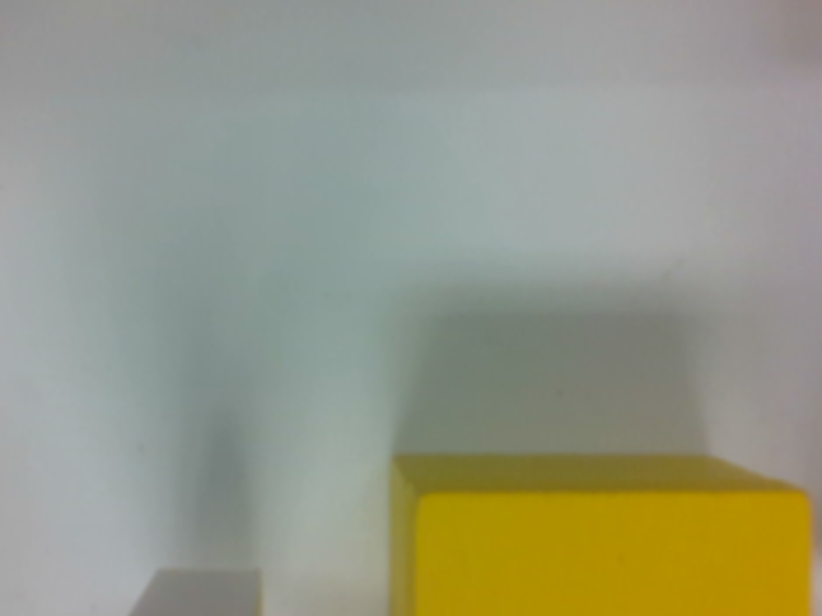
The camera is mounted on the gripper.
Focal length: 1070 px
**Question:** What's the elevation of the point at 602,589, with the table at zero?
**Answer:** Its height is 30mm.

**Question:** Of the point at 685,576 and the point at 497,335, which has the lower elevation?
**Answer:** It's the point at 497,335.

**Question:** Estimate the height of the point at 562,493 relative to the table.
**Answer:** Its height is 29mm.

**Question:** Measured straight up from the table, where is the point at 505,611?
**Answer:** Its height is 30mm.

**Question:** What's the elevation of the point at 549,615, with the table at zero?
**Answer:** Its height is 30mm.

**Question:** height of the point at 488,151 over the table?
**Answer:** Its height is 0mm.

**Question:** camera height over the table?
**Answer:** The camera is at 163mm.

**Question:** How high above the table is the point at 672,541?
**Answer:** Its height is 30mm.

